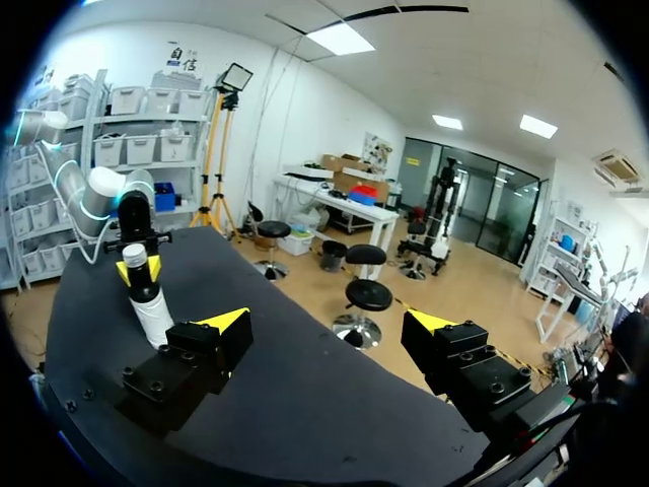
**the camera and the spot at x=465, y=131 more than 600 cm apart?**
Nope

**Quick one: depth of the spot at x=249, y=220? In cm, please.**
Close to 276 cm.

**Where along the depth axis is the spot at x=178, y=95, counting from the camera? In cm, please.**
The depth is 117 cm.

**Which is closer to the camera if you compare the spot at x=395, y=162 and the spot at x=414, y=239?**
That's the spot at x=414, y=239.

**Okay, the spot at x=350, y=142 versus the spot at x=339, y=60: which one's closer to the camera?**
The spot at x=339, y=60 is closest.

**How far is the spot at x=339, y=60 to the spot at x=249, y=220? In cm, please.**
It's about 258 cm.

